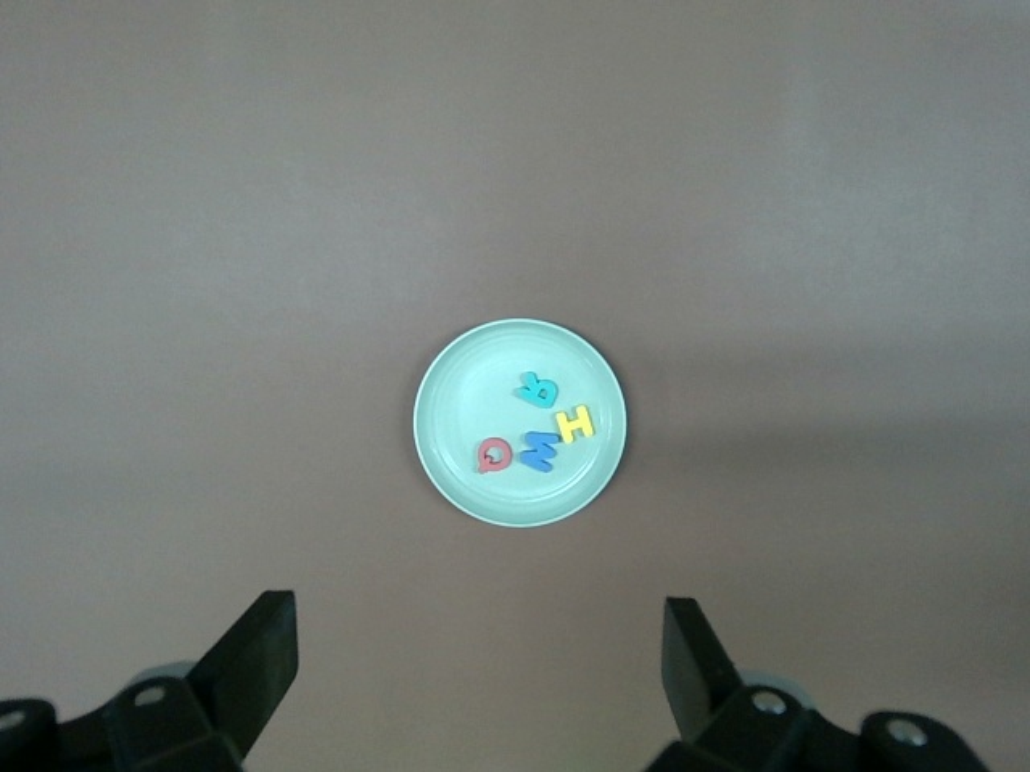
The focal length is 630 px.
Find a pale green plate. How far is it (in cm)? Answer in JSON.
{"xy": [467, 394], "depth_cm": 60.3}
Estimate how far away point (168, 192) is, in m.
0.579
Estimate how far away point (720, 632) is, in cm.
64.3
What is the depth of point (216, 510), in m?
0.627
